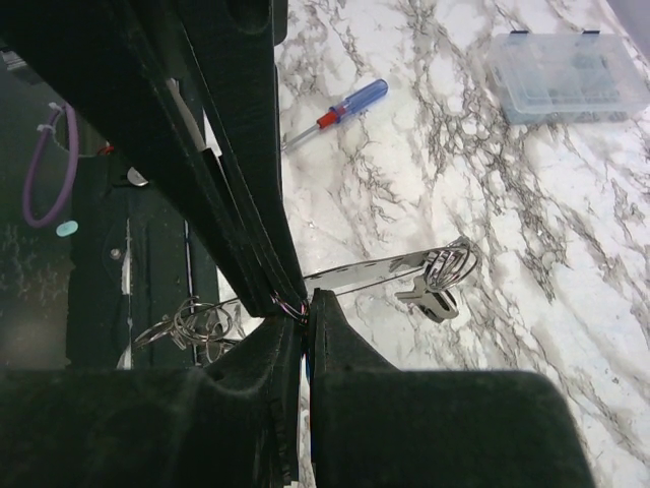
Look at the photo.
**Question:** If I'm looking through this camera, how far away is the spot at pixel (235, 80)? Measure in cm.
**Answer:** 7.5 cm

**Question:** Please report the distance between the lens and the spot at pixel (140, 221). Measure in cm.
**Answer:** 46.0 cm

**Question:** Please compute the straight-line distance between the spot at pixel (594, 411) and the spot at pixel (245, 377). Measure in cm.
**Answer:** 48.3 cm

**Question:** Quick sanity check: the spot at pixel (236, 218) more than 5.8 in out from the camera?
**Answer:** nope

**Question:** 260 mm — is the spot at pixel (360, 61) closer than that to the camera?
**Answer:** nope

